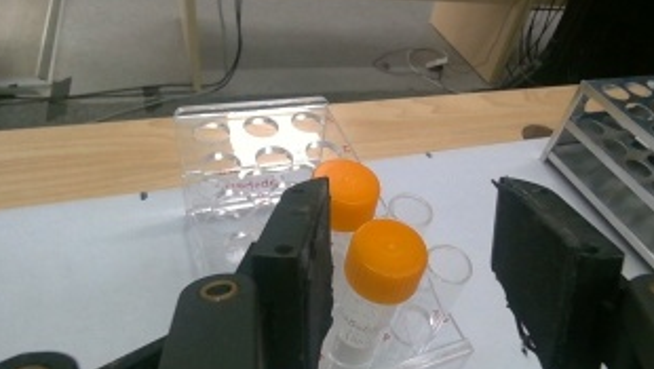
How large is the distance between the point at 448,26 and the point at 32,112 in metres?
1.67

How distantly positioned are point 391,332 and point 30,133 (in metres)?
0.31

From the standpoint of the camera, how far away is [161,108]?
148.8 cm

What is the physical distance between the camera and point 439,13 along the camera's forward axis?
2.19 metres

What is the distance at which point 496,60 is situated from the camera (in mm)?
1769

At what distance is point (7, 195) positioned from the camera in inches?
11.72

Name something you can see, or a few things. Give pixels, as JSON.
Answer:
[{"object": "clear rack", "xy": [268, 163]}]

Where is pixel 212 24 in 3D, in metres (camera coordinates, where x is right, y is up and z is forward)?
(-0.389, 0.549, 1.642)

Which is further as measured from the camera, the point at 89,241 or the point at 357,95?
the point at 357,95

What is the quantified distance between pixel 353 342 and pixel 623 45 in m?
1.43

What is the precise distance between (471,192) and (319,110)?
0.14 meters

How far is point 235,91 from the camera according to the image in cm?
160.8

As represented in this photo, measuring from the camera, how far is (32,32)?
1715 mm

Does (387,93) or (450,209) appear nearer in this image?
(450,209)

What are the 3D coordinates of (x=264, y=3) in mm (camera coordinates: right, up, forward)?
(-277, 828, 2170)

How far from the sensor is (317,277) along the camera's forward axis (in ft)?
0.28

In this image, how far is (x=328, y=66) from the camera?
1.81 meters

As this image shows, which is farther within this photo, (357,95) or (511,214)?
(357,95)
